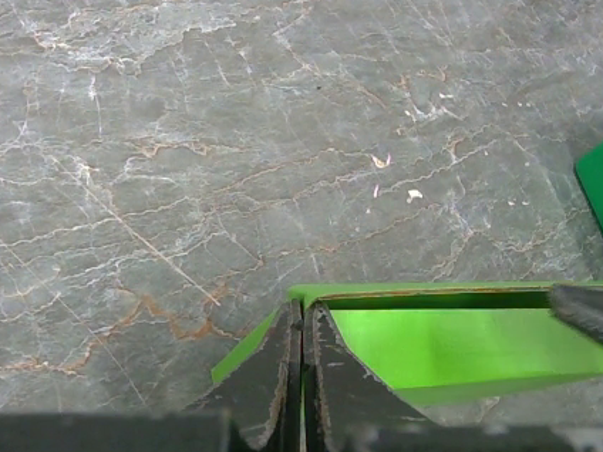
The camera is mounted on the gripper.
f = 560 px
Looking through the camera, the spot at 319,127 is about 0.29 m away.
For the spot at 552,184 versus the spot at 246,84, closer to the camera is the spot at 246,84.
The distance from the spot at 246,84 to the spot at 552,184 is 0.19 m.
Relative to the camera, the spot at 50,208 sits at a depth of 0.22 m.
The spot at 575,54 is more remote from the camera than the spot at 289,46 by 0.10 m.
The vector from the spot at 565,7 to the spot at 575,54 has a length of 0.05 m.
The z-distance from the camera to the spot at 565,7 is 0.42 m.
